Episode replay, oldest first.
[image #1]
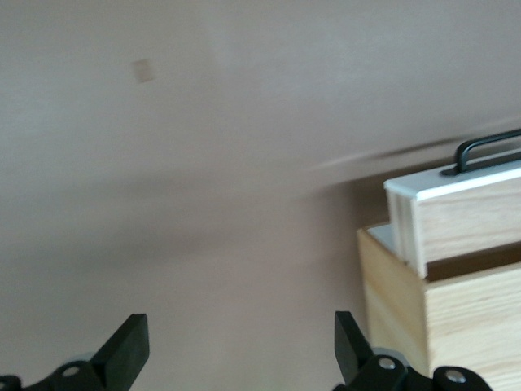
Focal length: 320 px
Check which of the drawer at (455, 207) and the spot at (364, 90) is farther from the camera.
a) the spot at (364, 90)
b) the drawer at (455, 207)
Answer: a
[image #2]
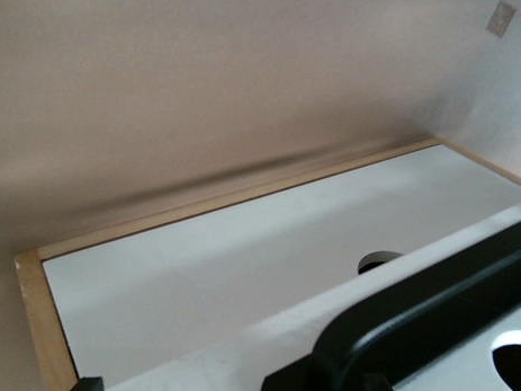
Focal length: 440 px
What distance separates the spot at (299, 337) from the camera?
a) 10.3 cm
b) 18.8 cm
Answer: b
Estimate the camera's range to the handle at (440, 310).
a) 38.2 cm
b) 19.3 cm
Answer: b
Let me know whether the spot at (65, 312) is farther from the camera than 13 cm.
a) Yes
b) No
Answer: a
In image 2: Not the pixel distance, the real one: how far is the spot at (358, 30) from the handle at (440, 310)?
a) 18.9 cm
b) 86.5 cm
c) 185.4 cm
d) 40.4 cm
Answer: a
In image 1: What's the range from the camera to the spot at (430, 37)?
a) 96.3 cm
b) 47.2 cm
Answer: b
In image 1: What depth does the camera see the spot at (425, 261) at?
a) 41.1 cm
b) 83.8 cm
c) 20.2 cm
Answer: a
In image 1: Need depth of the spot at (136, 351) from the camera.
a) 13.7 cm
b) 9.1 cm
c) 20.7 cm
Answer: a
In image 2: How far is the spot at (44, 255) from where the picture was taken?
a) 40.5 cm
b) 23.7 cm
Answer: b
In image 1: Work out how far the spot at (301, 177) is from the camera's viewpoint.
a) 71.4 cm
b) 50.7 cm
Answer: b
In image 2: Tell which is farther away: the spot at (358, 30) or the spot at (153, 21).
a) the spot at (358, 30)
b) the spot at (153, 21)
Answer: a
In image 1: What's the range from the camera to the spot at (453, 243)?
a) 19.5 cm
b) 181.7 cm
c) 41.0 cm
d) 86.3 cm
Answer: c
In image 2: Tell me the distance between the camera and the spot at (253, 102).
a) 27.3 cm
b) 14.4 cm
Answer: a
